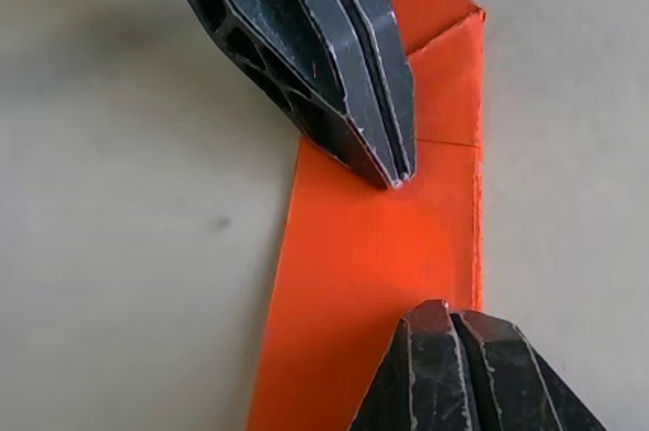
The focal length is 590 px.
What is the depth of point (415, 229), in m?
0.113
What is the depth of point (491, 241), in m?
0.112
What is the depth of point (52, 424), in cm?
9.3
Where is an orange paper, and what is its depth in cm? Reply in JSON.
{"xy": [367, 250], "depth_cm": 10.9}
